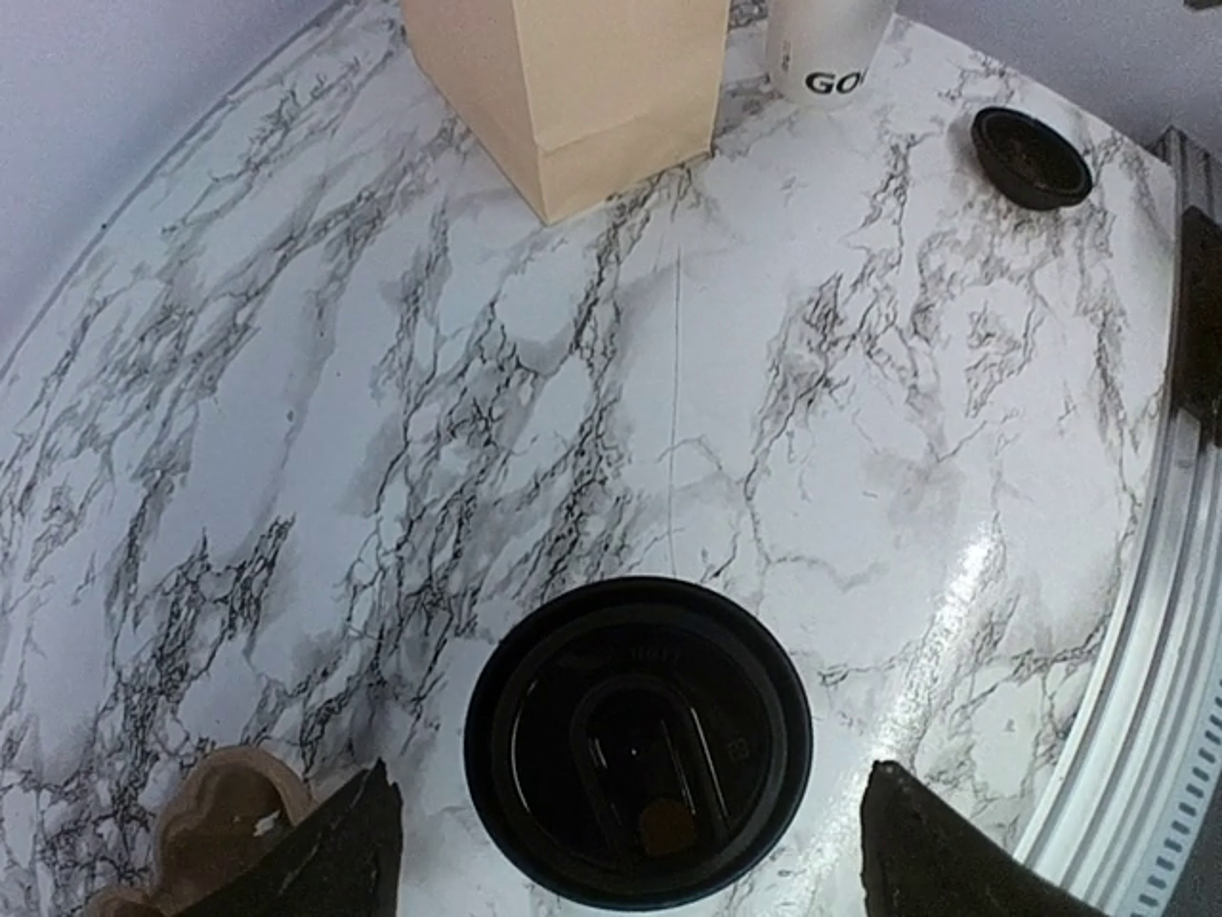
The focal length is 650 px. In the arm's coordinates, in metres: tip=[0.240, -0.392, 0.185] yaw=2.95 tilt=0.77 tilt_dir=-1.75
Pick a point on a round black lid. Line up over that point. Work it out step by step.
Round black lid: at (638, 717)
Going straight down, the gripper lands at: (632, 769)
Error right in the image ≈ 0.001 m
Error up in the image ≈ 0.012 m
Image right, in the arm's axes = (cos(yaw), sin(yaw)) = (cos(2.95), sin(2.95)) = (-0.982, 0.190)
Image up, in the arm's axes = (-sin(yaw), cos(yaw)) = (-0.190, -0.982)
Move = error right × image right + error up × image up = 0.001 × (-0.982, 0.190) + 0.012 × (-0.190, -0.982) = (-0.003, -0.012) m
Goal = tip + move = (0.240, -0.392) + (-0.003, -0.012) = (0.237, -0.404) m
Length of the move = √((-0.003)² + (-0.012)²) = 0.012 m
Lined up before the move (within 0.02 m)? 0.012 < 0.02, so yes
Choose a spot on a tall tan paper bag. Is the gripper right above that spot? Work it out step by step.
Tall tan paper bag: at (587, 96)
Going straight down, the gripper lands at: (632, 769)
Error right in the image ≈ -0.016 m
Error up in the image ≈ 0.271 m
Image right, in the arm's axes = (cos(yaw), sin(yaw)) = (cos(2.95), sin(2.95)) = (-0.982, 0.190)
Image up, in the arm's axes = (-sin(yaw), cos(yaw)) = (-0.190, -0.982)
Move = error right × image right + error up × image up = -0.016 × (-0.982, 0.190) + 0.271 × (-0.190, -0.982) = (-0.036, -0.269) m
Goal = tip + move = (0.240, -0.392) + (-0.036, -0.269) = (0.204, -0.661) m
Length of the move = √((-0.036)² + (-0.269)²) = 0.271 m
Lined up (within 0.02 m)? 0.271 ≥ 0.02, so no
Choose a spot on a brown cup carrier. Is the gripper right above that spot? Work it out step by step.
Brown cup carrier: at (235, 807)
Going straight down, the gripper lands at: (632, 769)
Error right in the image ≈ -0.177 m
Error up in the image ≈ -0.044 m
Image right, in the arm's axes = (cos(yaw), sin(yaw)) = (cos(2.95), sin(2.95)) = (-0.982, 0.190)
Image up, in the arm's axes = (-sin(yaw), cos(yaw)) = (-0.190, -0.982)
Move = error right × image right + error up × image up = -0.177 × (-0.982, 0.190) + (-0.044) × (-0.190, -0.982) = (0.182, 0.010) m
Goal = tip + move = (0.240, -0.392) + (0.182, 0.010) = (0.422, -0.382) m
Length of the move = √(0.182² + 0.010²) = 0.182 m
Lined up (within 0.02 m)? 0.182 ≥ 0.02, so no
